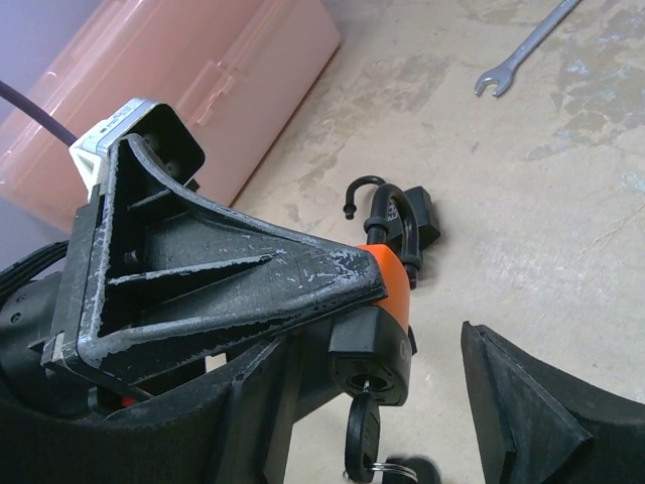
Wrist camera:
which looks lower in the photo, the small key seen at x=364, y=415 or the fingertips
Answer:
the small key seen at x=364, y=415
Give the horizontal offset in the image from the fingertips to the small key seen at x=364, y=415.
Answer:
0.5 centimeters to the left
